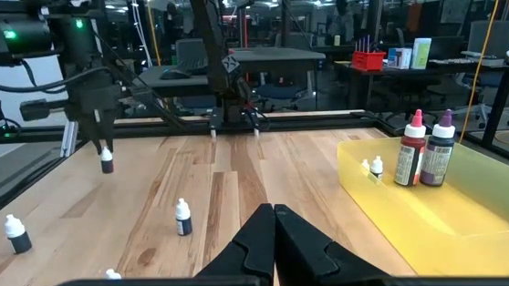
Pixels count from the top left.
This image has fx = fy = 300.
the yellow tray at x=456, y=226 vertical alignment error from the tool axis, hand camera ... Down by 14.9 centimetres.
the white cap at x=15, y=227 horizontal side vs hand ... Left.
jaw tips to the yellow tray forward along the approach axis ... 22.6 centimetres.
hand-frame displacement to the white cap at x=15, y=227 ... Left by 26.5 centimetres; down by 12.4 centimetres; forward by 18.4 centimetres.
